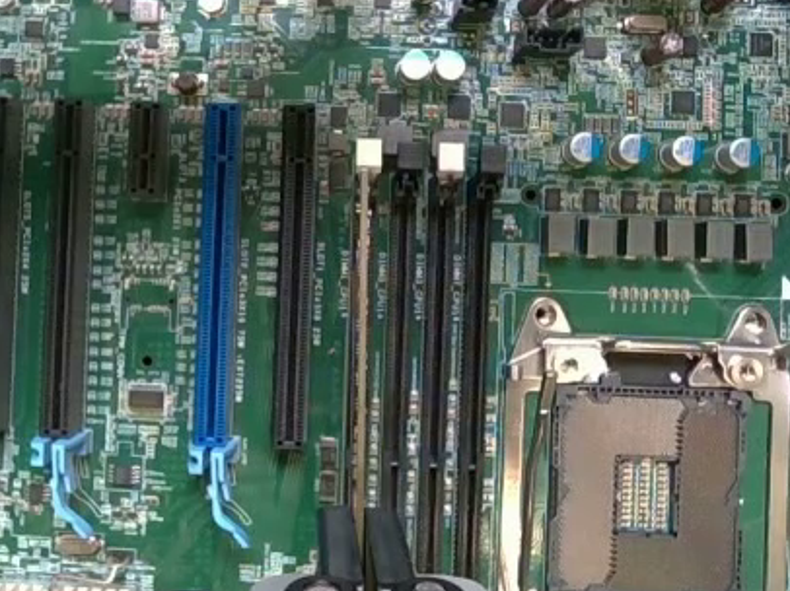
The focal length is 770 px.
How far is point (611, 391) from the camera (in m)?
0.20
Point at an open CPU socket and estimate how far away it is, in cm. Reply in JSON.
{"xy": [645, 490], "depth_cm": 20.4}
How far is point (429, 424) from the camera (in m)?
0.21
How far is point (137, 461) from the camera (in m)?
0.21
